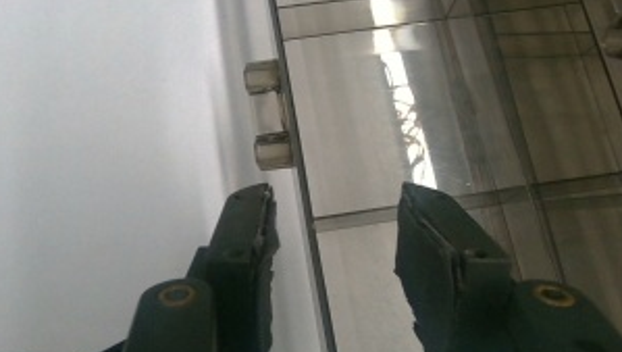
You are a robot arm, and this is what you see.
[INFO] farther of point column 390, row 321 and point column 464, row 332: Point column 390, row 321
[INFO] less depth (point column 42, row 217 vs point column 477, row 336): Point column 477, row 336
[INFO] sensor-to-point column 169, row 184 distance: 172 mm
